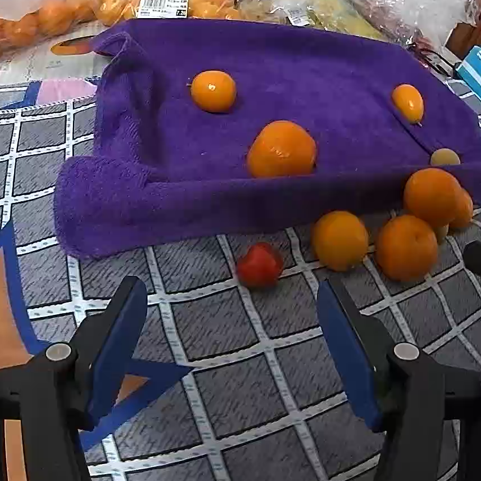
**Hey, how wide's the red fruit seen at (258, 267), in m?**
0.023 m

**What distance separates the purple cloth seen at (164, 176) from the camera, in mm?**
172 mm

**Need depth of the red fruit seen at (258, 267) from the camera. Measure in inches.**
6.6 in

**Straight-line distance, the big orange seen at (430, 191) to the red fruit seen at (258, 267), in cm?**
11.7 cm

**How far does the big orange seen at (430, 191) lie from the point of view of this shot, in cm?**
18.8 cm

